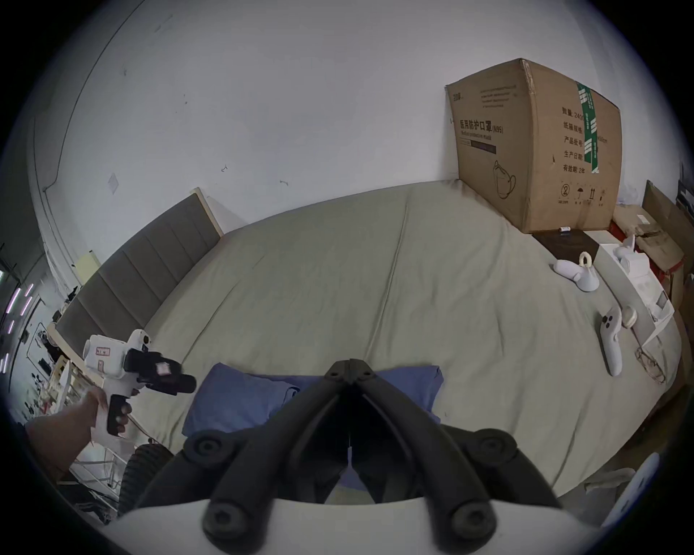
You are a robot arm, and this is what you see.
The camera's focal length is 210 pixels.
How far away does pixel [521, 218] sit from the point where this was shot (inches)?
17.6
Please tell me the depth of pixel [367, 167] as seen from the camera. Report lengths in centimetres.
94.1
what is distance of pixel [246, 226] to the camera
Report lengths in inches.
46.1
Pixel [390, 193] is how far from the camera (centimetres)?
89.8
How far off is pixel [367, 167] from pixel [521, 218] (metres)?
0.747
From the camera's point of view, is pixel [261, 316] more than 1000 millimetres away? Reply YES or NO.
NO
